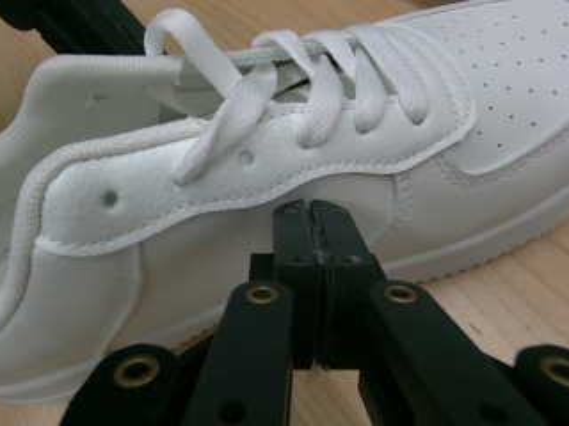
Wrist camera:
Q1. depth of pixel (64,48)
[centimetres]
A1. 13.0 centimetres

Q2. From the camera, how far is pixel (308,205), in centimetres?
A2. 10.3 centimetres

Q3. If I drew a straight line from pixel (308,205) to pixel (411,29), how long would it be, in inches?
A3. 3.0 inches

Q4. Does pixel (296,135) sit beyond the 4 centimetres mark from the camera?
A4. yes

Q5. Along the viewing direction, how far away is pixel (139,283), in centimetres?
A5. 9.3 centimetres

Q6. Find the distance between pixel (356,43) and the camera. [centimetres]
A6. 10.8 centimetres

